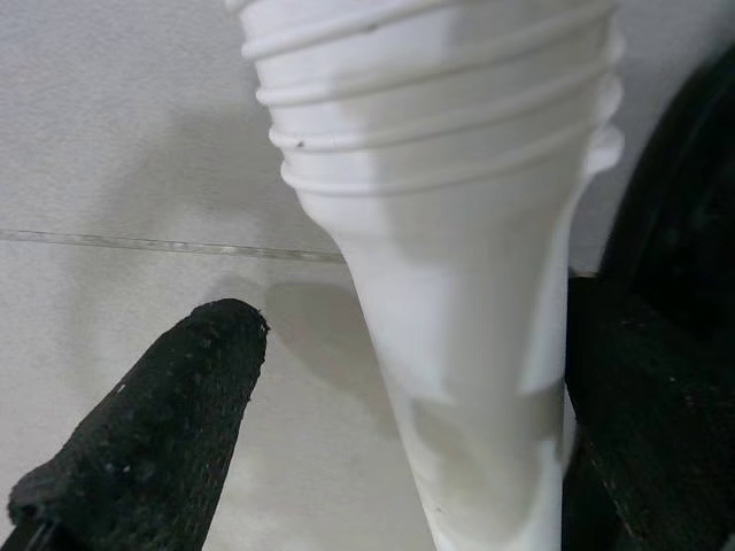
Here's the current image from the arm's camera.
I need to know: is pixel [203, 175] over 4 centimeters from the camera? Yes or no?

Yes

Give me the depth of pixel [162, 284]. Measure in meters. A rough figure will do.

0.12 meters

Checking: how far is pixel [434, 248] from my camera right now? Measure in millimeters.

65 millimeters

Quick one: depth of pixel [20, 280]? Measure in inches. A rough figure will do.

5 inches

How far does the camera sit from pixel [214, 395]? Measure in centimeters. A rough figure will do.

7 centimeters

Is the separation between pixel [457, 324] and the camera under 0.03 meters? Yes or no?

No

